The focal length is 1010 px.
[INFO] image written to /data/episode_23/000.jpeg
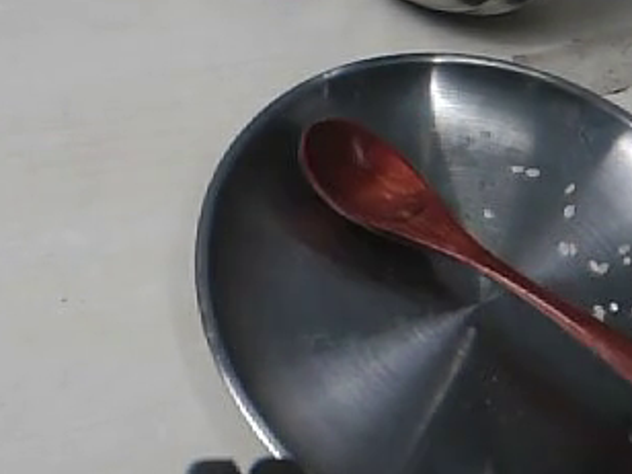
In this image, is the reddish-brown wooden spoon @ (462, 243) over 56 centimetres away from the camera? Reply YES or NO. NO
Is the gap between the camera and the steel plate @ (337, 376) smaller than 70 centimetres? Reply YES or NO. YES
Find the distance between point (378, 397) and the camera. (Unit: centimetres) 32.5 centimetres
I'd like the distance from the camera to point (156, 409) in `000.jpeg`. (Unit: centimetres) 30.8 centimetres
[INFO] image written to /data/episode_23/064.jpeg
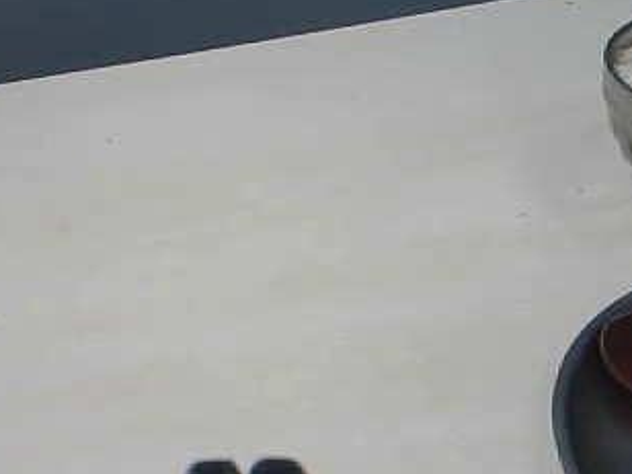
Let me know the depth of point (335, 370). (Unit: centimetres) 40.2 centimetres
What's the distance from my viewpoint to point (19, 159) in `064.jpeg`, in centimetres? 57.9 centimetres
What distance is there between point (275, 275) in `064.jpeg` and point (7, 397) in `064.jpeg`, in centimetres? 13.1 centimetres
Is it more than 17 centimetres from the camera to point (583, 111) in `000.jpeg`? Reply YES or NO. YES
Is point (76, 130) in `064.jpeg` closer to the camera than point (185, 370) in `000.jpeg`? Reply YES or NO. NO
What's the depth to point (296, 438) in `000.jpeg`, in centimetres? 30.5 centimetres
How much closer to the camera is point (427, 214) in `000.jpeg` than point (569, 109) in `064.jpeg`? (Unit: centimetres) 21.7 centimetres
